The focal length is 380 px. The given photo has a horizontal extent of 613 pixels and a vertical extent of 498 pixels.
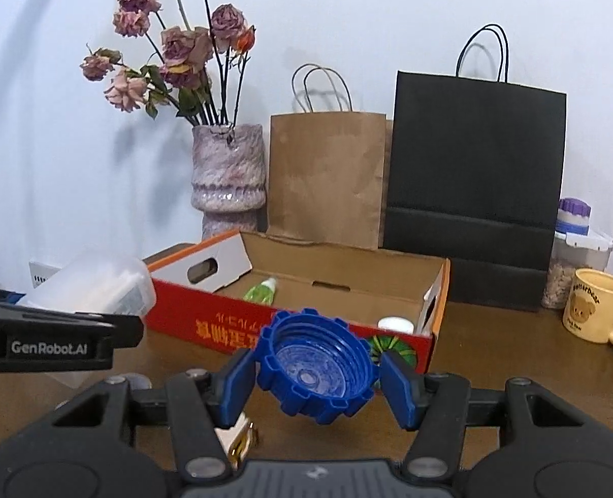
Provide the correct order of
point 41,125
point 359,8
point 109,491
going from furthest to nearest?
point 41,125
point 359,8
point 109,491

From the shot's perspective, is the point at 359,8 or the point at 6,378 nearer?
the point at 6,378

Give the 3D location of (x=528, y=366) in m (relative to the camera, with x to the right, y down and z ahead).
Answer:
(0.254, 0.132, 0.363)

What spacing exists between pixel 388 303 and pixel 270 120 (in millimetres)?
407

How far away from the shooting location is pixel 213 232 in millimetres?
657

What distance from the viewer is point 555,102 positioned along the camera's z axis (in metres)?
0.417

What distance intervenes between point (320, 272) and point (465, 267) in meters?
0.221

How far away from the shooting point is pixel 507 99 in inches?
17.59

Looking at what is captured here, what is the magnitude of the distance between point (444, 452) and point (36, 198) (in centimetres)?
132.6

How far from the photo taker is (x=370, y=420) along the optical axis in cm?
29.5

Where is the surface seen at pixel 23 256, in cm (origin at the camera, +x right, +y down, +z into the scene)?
(-105.9, 1.3, 111.9)

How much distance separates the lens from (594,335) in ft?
1.292

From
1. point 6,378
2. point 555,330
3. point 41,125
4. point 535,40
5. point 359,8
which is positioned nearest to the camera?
point 6,378

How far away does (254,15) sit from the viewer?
2.090 feet

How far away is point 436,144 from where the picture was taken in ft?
1.644

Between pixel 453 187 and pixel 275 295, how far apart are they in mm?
301

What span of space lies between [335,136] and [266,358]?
1.716ft

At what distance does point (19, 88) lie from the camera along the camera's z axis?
913 millimetres

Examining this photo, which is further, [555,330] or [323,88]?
[323,88]

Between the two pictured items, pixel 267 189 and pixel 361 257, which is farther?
pixel 267 189

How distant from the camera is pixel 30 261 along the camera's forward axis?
3.623ft

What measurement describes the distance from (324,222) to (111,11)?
788mm

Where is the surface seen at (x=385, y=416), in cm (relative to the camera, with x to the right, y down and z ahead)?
(6.8, 14.4, 29.8)
